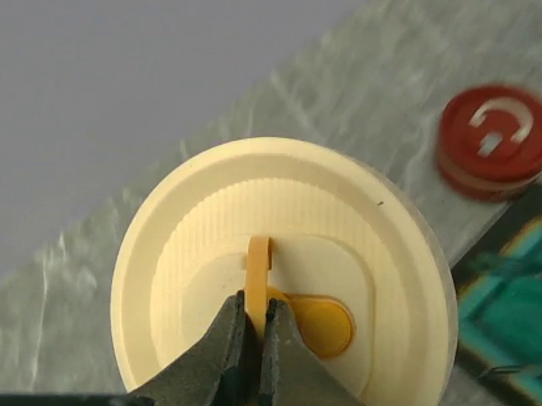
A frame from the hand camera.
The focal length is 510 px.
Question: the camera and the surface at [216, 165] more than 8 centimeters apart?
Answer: Yes

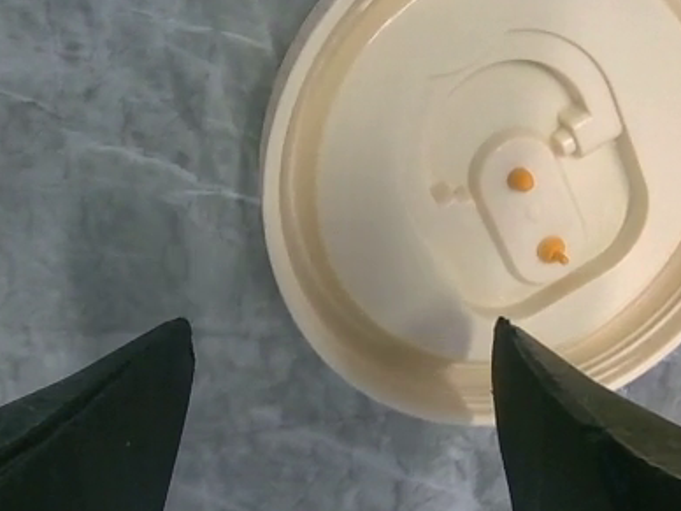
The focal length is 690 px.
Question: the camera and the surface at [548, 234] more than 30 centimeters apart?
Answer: No

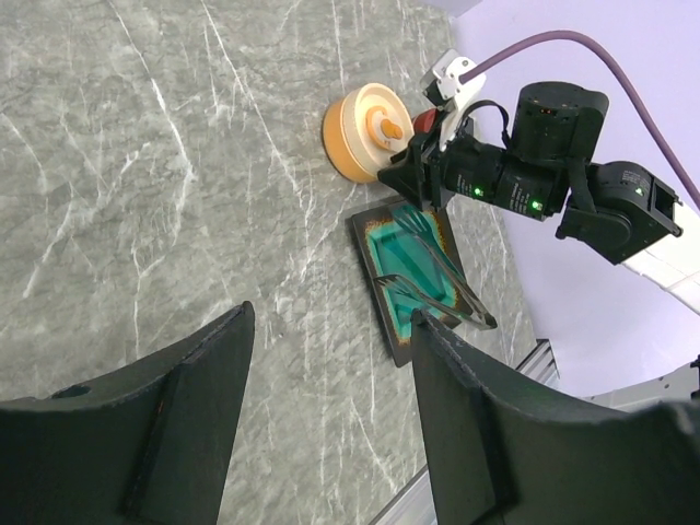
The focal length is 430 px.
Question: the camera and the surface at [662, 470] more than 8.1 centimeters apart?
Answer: No

